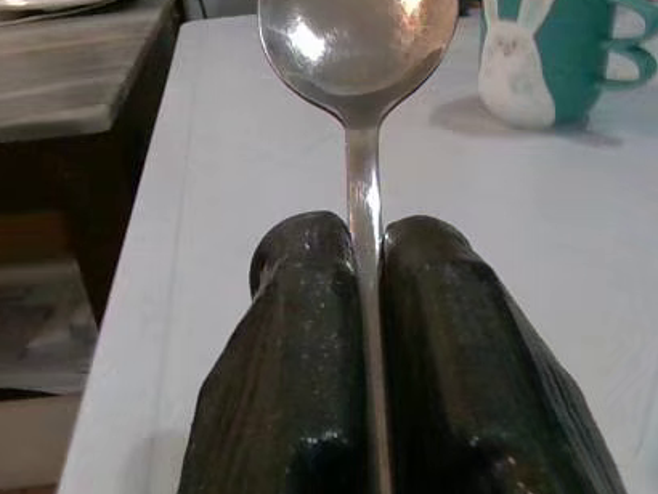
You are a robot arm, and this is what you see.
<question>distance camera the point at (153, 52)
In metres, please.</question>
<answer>Its depth is about 0.698 m.</answer>
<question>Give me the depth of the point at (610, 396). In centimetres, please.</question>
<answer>I'd estimate 22.4 cm.</answer>
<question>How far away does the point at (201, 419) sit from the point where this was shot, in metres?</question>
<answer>Estimated at 0.064 m.</answer>
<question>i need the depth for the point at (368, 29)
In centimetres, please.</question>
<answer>It's 12.0 cm away.</answer>
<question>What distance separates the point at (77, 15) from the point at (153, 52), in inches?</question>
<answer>It comes to 7.9 in.</answer>
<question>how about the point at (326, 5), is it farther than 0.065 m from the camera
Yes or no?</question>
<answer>yes</answer>
